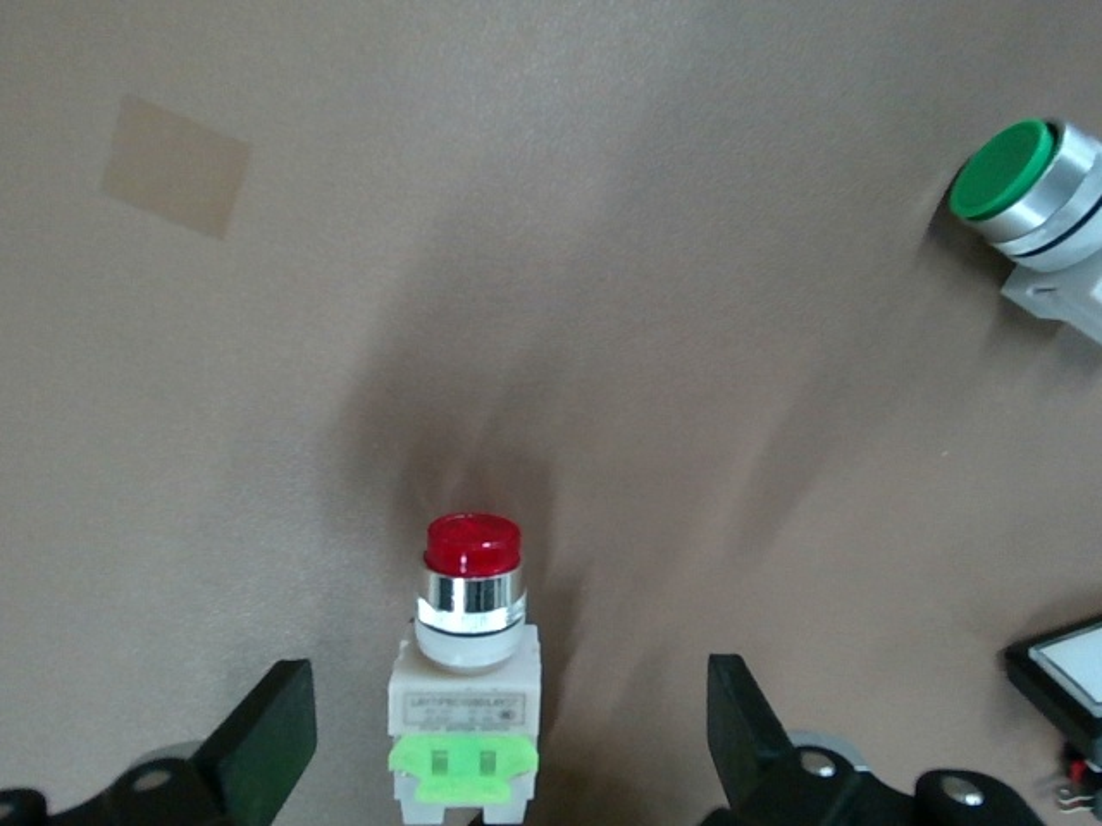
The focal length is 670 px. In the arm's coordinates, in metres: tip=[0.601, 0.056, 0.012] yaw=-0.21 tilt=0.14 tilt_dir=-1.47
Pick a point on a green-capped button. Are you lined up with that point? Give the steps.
Green-capped button: at (1001, 172)
Where the gripper would land: (514, 672)
Offset right in the picture ≈ 0.116 m
Offset up in the picture ≈ 0.117 m
Picture right, in the arm's axes = (cos(yaw), sin(yaw)) = (cos(-0.21), sin(-0.21)) = (0.978, -0.208)
Picture up, in the arm's axes = (-sin(yaw), cos(yaw)) = (0.208, 0.978)
Move = offset right * picture right + offset up * picture up = 0.116 * (0.978, -0.208) + 0.117 * (0.208, 0.978) = (0.138, 0.090) m
New position = tip + move = (0.601, 0.056) + (0.138, 0.090) = (0.739, 0.146) m
Distance to move = sqrt(0.138^2 + 0.090^2) = 0.165 m
Lined up (within 0.02 m)? 0.165 >= 0.02, so no
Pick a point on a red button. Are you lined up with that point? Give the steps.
Red button: at (469, 542)
Where the gripper would land: (514, 672)
Offset right in the picture ≈ -0.010 m
Offset up in the picture ≈ 0.034 m
Picture right, in the arm's axes = (cos(yaw), sin(yaw)) = (cos(-0.21), sin(-0.21)) = (0.978, -0.208)
Picture up, in the arm's axes = (-sin(yaw), cos(yaw)) = (0.208, 0.978)
Move = offset right * picture right + offset up * picture up = -0.010 * (0.978, -0.208) + 0.034 * (0.208, 0.978) = (-0.003, 0.035) m
New position = tip + move = (0.601, 0.056) + (-0.003, 0.035) = (0.598, 0.091) m
Distance to move = sqrt((-0.003)^2 + 0.035^2) = 0.035 m
Lined up (within 0.02 m)? 0.035 >= 0.02, so no
